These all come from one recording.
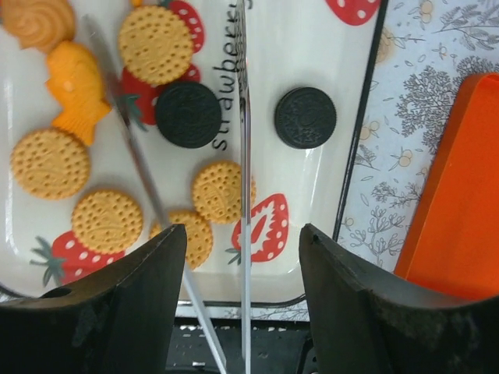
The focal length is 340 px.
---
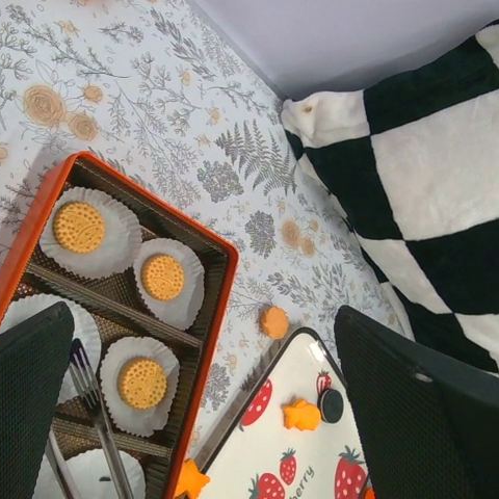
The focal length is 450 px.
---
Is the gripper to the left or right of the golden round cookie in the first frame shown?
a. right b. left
a.
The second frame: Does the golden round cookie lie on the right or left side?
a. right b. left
b.
